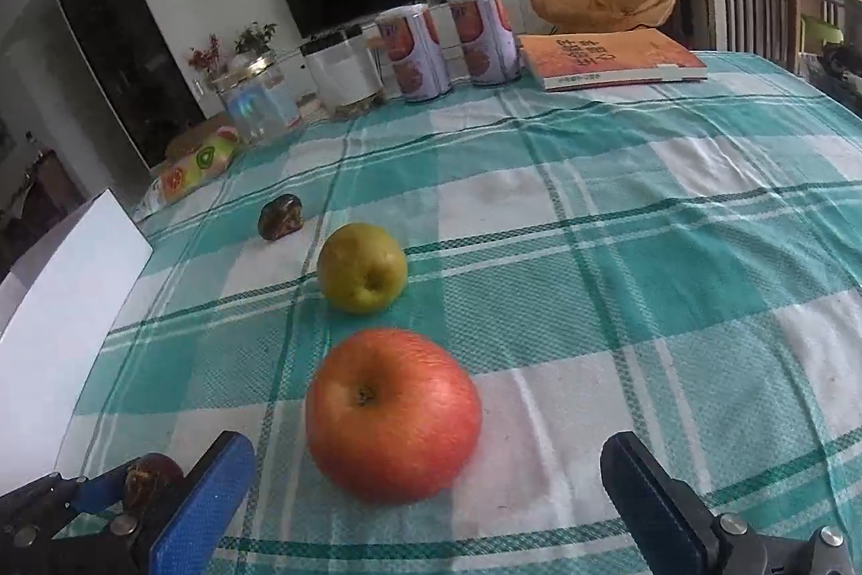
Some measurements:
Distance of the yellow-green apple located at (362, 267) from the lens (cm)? The range from the camera to the yellow-green apple located at (362, 267) is 20.7 centimeters.
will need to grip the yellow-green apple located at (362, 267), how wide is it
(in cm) The yellow-green apple located at (362, 267) has a width of 4.9 centimeters.
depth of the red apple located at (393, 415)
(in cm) Relative to the camera, the red apple located at (393, 415) sits at a depth of 12.6 centimeters.
